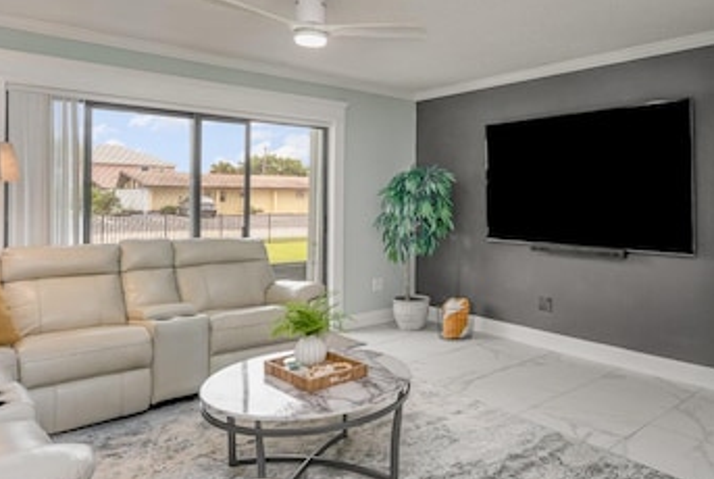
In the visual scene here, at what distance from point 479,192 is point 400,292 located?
5.06 ft

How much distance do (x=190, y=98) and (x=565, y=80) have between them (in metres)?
3.24

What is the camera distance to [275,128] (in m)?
5.37

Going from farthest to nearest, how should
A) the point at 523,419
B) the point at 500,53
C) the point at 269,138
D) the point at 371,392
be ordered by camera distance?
the point at 269,138 > the point at 500,53 > the point at 523,419 > the point at 371,392

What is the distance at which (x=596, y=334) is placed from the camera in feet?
14.1

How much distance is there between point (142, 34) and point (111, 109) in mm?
667

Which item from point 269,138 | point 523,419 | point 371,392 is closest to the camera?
point 371,392

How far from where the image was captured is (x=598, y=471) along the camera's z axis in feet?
8.44

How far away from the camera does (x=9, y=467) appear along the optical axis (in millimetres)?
1605

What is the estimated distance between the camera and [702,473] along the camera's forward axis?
246 centimetres

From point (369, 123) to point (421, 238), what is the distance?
138 centimetres

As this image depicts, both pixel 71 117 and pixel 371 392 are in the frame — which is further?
pixel 71 117

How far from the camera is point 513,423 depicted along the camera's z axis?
126 inches

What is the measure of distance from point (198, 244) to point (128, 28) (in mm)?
1674

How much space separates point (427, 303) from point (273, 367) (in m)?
3.02

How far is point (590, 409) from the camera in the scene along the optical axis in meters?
3.32

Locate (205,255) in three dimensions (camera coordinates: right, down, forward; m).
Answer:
(-1.12, 0.10, 4.51)

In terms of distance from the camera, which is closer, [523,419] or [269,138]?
[523,419]

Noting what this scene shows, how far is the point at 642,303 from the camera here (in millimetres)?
3925

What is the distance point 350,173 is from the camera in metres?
5.63

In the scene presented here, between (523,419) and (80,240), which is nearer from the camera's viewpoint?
(523,419)

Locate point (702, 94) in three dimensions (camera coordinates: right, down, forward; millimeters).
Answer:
(2544, -1058, 3407)

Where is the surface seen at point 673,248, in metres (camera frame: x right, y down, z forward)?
(2.36, 0.08, 3.59)
